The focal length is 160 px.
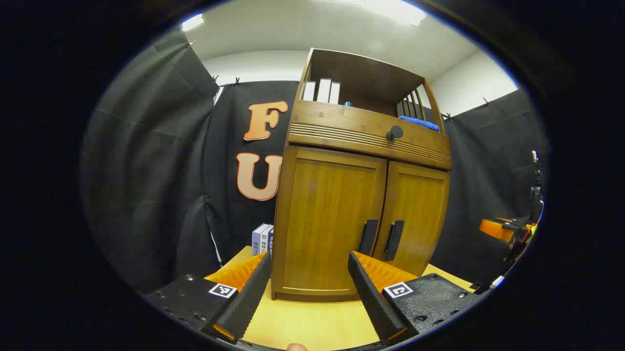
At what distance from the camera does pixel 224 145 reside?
91.8cm

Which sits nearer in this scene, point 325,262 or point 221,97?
point 325,262

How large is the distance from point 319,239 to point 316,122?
350 millimetres

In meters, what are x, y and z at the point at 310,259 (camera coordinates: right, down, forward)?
(-0.003, 0.255, 0.374)

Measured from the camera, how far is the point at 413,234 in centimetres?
39.4

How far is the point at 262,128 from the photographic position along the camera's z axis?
3.089ft

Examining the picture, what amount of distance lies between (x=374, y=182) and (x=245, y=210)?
2.802 feet

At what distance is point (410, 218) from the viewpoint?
1.293ft

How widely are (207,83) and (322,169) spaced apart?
1.07 m

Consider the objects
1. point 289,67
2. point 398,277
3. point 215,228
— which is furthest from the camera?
point 289,67

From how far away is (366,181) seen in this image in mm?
392

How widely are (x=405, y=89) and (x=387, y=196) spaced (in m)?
0.72

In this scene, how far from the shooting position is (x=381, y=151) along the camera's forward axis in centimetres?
39.1

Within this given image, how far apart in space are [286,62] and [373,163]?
1382 mm

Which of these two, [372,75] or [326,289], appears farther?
[372,75]

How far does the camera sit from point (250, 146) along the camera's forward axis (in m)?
0.94

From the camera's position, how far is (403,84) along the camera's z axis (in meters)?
0.57

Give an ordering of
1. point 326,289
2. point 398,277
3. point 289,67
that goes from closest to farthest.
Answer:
point 398,277 < point 326,289 < point 289,67

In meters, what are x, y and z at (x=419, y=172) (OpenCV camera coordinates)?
(0.334, -0.017, 0.399)

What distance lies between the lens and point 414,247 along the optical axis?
15.50 inches

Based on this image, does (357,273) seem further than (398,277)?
Yes

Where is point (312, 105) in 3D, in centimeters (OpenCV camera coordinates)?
(0.3, -22.9, 39.2)

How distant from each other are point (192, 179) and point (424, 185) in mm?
1134
